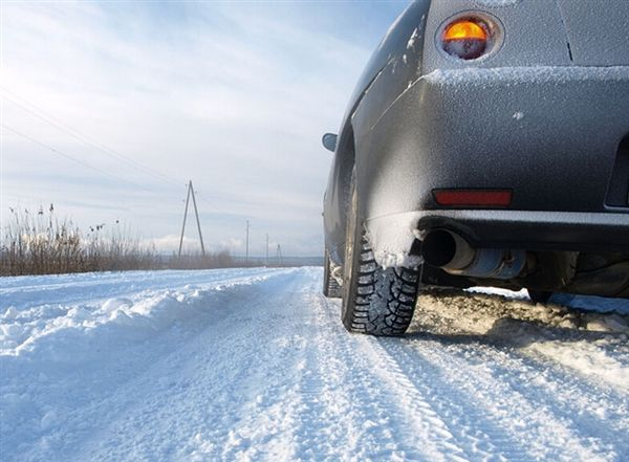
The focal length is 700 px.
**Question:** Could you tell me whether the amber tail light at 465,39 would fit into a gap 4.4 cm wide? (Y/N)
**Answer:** N

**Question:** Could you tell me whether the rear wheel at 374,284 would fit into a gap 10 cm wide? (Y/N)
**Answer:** N

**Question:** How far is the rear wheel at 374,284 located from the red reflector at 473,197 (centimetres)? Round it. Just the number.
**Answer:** 46

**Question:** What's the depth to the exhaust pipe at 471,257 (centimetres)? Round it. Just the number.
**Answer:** 173

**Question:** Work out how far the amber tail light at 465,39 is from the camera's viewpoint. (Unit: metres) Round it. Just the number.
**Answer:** 1.50

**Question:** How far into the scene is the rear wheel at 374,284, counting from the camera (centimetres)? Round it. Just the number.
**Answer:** 186

